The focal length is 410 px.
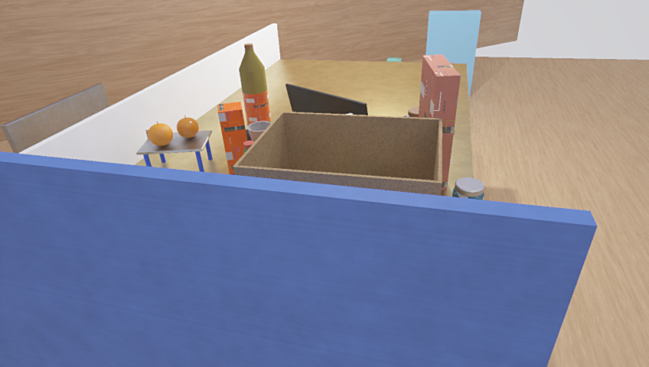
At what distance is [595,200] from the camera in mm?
2330

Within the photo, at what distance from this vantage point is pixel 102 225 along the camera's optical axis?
1.491ft

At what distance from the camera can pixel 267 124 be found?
138.9 cm

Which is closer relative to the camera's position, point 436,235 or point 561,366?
point 436,235

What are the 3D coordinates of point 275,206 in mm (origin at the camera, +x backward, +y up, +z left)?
(-374, -20, 45)

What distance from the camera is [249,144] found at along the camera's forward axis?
1.131 meters

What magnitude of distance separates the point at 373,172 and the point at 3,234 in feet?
2.568

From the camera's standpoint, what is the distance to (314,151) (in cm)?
109.6

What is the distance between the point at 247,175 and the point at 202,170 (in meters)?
0.465

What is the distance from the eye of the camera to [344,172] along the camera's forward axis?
1.107 meters

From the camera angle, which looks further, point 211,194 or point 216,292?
point 216,292

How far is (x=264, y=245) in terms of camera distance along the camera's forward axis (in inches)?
15.86

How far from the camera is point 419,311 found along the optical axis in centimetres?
39.3

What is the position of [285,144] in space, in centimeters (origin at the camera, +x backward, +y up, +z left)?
(-110.0, 10.5, 10.3)

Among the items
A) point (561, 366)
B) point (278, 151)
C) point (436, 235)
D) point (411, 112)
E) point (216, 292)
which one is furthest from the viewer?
point (561, 366)

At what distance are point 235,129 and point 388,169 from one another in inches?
17.72

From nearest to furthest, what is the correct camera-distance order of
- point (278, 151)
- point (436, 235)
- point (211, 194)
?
point (436, 235)
point (211, 194)
point (278, 151)

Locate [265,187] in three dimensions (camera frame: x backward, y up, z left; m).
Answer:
(-0.371, -0.004, 0.053)

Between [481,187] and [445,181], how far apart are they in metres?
0.248

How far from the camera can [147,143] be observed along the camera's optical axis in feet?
4.078

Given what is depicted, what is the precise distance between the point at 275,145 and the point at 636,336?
1555 mm

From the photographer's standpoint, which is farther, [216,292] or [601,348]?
[601,348]

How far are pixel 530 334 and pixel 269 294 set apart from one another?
25.3 cm
